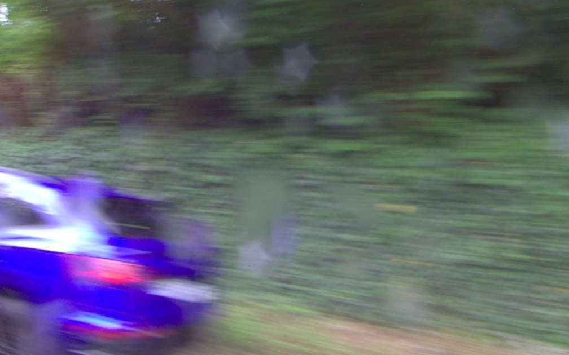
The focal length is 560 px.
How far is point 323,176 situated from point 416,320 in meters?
1.78

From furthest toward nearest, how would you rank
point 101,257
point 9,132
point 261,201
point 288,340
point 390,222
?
point 9,132, point 261,201, point 390,222, point 288,340, point 101,257

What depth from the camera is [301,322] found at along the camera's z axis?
596cm

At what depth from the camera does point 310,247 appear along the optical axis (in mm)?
6398

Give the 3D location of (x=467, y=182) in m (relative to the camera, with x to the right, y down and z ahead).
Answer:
(1.73, 0.06, 5.68)

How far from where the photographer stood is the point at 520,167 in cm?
558

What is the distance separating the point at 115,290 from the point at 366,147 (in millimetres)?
3568

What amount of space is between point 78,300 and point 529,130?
4.59 metres

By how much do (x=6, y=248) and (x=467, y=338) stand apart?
13.6ft

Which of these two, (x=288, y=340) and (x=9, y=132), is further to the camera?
(x=9, y=132)

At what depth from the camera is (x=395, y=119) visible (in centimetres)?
630

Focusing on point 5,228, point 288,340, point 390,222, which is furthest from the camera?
point 390,222

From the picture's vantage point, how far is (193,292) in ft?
14.0

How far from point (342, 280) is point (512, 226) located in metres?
1.75

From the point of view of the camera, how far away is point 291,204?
21.5ft

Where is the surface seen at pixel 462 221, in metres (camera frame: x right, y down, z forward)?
(1.70, 0.43, 5.69)

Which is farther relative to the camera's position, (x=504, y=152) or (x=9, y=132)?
(x=9, y=132)

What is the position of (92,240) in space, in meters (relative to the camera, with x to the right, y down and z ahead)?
(-1.30, 0.40, 3.62)

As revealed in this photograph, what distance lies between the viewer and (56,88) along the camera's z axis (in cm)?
813

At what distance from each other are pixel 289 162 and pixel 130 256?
3.14 metres

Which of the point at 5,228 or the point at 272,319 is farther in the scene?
the point at 272,319

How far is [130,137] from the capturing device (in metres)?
7.81

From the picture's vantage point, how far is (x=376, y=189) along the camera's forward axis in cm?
617
